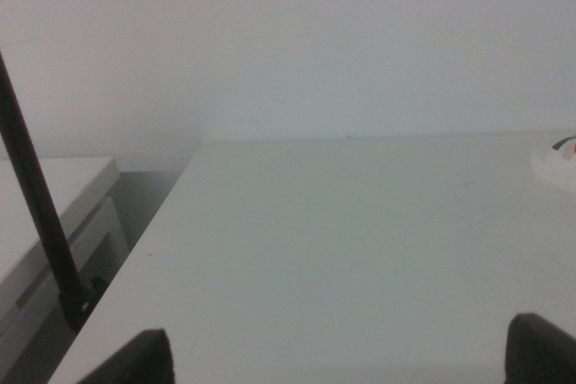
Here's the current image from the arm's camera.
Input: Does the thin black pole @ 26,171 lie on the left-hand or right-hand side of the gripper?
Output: left
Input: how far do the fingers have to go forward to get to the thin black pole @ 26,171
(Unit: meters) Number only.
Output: 0.313
